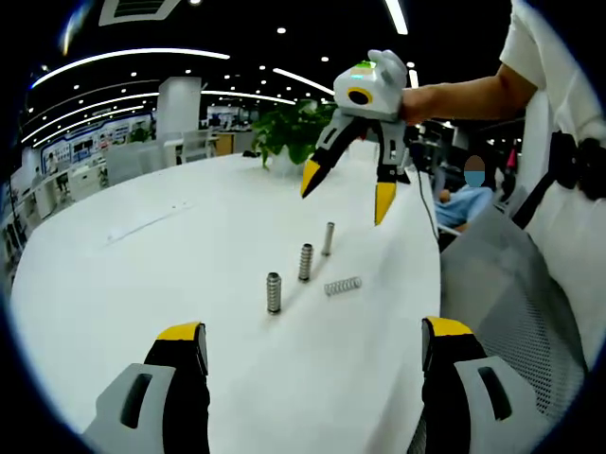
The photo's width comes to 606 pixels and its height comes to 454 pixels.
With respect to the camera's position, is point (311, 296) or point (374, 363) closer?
point (374, 363)

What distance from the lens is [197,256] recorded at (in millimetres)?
294

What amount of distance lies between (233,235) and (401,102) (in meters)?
0.358

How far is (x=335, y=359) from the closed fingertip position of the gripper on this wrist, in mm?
102

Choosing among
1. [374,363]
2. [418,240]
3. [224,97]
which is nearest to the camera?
[374,363]

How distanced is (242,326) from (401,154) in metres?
0.268

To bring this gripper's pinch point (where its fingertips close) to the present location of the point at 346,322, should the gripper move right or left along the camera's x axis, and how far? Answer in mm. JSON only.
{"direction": "right", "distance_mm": 40}

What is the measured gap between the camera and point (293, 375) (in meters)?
0.158

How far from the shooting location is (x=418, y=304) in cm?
25.4

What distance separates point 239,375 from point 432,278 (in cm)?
33.3

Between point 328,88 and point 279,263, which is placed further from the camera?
point 328,88

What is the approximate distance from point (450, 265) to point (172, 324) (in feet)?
1.568

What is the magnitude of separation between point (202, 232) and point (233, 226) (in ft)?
0.220

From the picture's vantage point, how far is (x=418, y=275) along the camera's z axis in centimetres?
31.2

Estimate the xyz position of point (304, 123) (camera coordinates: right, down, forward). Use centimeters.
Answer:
(-2.0, -37.0, 62.1)

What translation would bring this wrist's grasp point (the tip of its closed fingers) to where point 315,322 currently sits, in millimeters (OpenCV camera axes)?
(3, 50, 106)

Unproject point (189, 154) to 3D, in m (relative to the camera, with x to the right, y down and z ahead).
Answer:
(-1.771, -1.123, 2.414)

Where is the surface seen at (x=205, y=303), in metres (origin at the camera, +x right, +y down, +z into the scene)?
(-0.133, 0.092, 0.220)

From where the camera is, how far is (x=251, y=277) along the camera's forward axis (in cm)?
27.5

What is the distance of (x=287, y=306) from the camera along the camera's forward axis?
23.8 centimetres

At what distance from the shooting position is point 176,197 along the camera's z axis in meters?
0.500

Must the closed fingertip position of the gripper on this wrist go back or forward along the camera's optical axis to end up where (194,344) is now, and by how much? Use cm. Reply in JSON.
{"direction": "back", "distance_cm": 4.4}

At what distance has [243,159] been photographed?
3.385 feet

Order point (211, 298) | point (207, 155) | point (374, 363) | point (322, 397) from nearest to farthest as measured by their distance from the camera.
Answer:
point (322, 397), point (374, 363), point (211, 298), point (207, 155)

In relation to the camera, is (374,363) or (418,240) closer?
(374,363)

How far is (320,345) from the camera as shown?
0.194m
